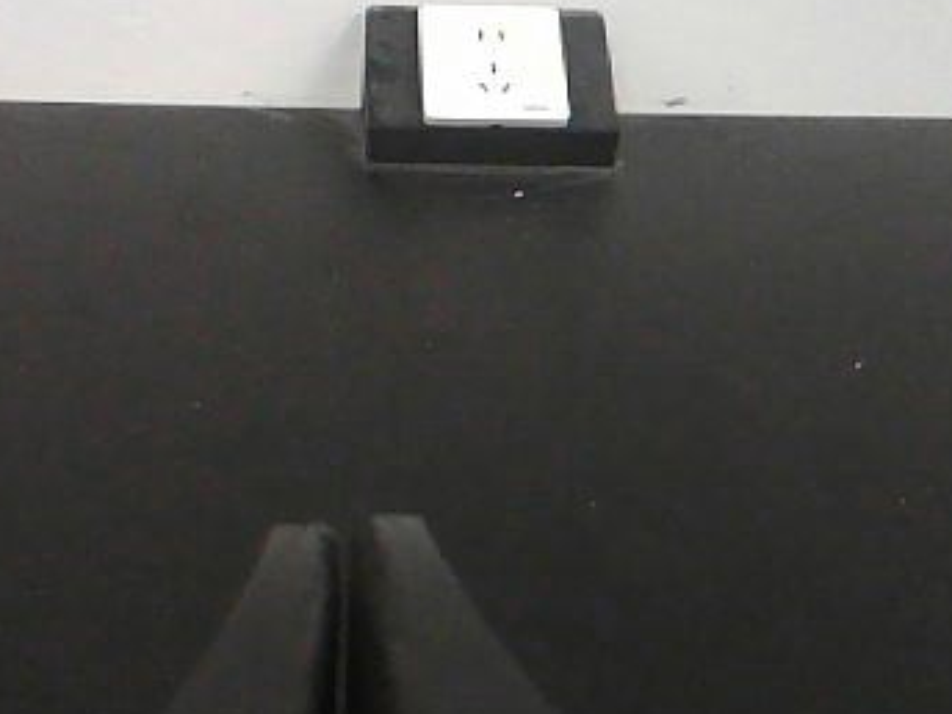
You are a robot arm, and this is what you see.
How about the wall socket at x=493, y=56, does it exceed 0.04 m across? Yes.
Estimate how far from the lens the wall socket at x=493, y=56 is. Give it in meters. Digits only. 0.802
